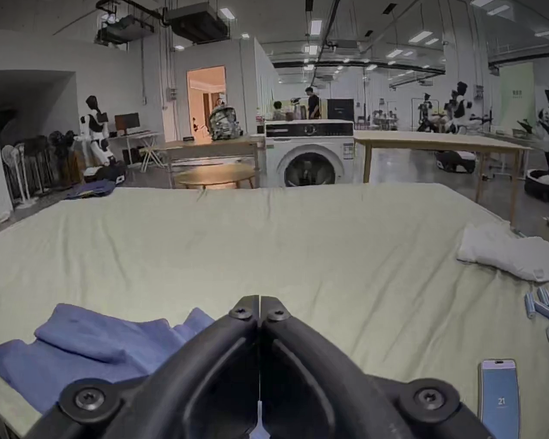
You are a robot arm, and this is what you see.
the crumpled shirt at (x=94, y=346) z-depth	32 cm
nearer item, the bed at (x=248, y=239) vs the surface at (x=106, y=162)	the bed at (x=248, y=239)
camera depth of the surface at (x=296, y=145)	155 cm
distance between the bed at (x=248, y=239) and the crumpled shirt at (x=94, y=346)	47 cm
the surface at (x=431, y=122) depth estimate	531 cm
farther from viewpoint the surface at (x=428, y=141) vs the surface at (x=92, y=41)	the surface at (x=92, y=41)
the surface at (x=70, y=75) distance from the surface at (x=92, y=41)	146 cm
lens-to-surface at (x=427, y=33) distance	486 cm
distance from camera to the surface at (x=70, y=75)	329 cm
